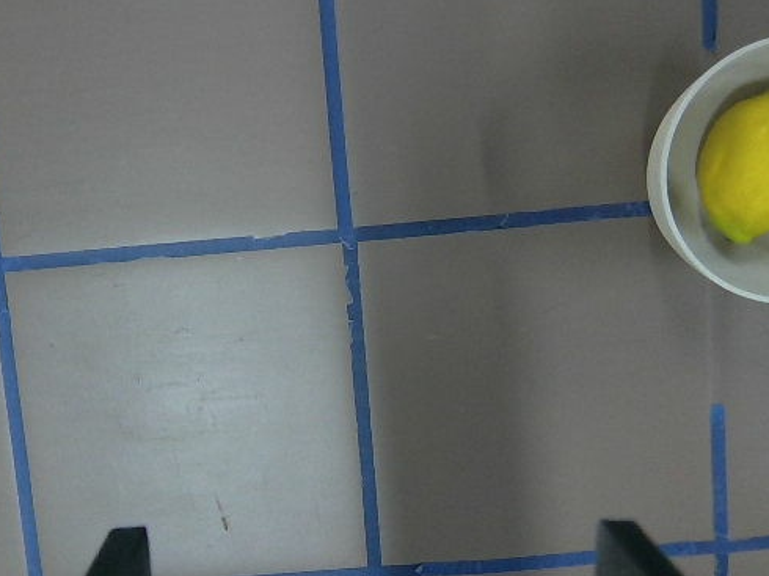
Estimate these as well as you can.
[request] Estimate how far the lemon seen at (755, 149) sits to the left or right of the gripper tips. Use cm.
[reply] right by 24.3 cm
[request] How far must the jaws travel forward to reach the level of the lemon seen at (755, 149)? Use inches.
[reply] 10.9 in
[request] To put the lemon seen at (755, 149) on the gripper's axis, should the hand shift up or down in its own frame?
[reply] up
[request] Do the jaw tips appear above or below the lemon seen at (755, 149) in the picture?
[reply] below
